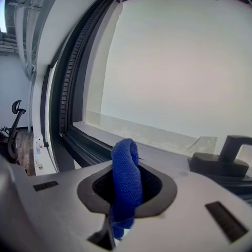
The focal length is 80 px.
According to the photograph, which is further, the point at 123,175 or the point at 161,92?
the point at 161,92

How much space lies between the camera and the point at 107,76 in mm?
197

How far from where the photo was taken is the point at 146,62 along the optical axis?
5.36 inches

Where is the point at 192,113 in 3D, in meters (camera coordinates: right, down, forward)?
(0.114, -0.020, 0.107)

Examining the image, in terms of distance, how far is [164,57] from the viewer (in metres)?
0.12

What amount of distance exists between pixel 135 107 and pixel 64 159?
349 millimetres

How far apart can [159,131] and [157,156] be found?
4.7 cm

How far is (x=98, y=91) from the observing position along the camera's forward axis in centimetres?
22.2

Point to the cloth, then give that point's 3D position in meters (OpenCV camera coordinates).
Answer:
(126, 173), at (0.000, 0.043, 0.064)

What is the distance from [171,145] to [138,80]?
0.15 meters

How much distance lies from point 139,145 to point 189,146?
96 millimetres

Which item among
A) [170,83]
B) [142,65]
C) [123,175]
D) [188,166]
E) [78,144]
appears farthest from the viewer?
[78,144]

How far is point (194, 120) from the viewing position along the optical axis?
0.349ft

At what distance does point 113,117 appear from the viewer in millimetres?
200

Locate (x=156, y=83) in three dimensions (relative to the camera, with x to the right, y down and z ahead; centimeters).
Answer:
(6.1, -8.4, 13.3)

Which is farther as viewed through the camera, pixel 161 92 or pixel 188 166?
pixel 161 92

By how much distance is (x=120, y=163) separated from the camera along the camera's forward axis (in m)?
0.07

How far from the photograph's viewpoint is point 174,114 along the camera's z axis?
12.5 centimetres
